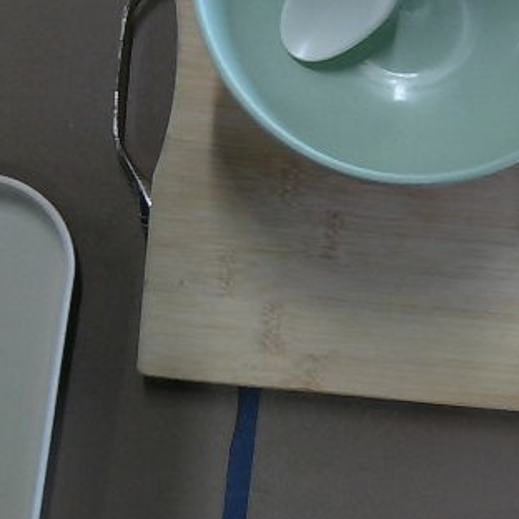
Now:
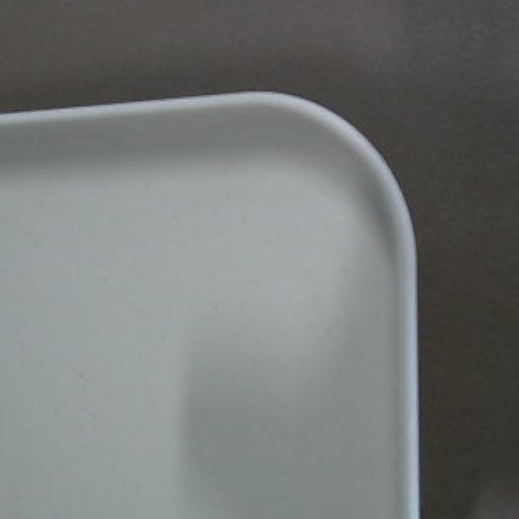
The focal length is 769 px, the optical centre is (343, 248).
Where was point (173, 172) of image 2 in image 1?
out of view
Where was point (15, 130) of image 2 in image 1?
out of view
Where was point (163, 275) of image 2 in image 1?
out of view
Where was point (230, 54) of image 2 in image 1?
out of view
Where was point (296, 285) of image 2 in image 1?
out of view
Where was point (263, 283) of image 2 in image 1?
out of view
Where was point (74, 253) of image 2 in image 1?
out of view
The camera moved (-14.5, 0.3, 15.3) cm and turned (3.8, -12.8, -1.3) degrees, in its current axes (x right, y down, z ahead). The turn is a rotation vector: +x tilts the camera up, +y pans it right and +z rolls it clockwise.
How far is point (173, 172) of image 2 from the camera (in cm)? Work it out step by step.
Match in image 1: out of view, so can't triangulate
Depth ≈ 18.5 cm
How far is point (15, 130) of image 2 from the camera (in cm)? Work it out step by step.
Match in image 1: out of view, so can't triangulate
Depth ≈ 18.9 cm
